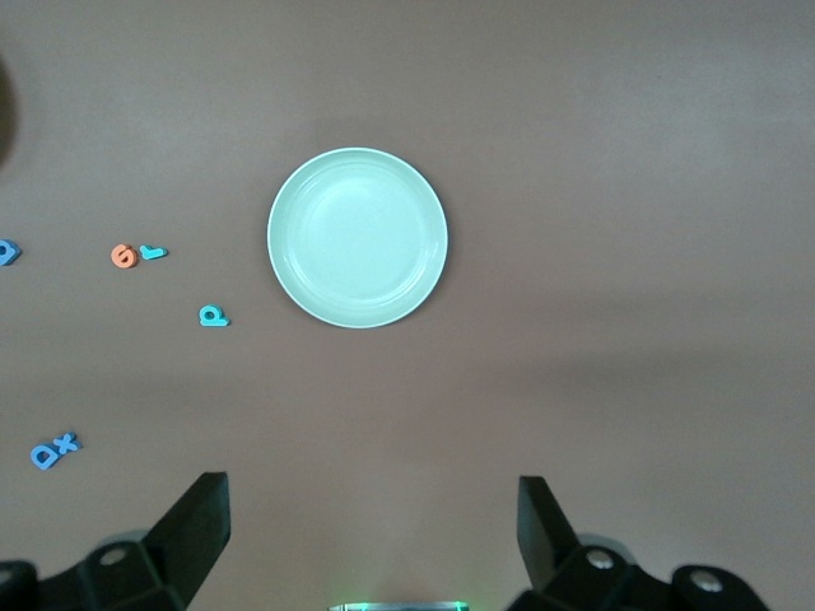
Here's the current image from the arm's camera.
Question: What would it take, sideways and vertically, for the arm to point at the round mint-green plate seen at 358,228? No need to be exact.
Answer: left 4 cm, up 10 cm

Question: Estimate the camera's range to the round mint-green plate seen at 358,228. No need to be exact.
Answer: approximately 56 cm

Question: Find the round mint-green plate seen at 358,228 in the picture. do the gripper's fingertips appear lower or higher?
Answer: lower

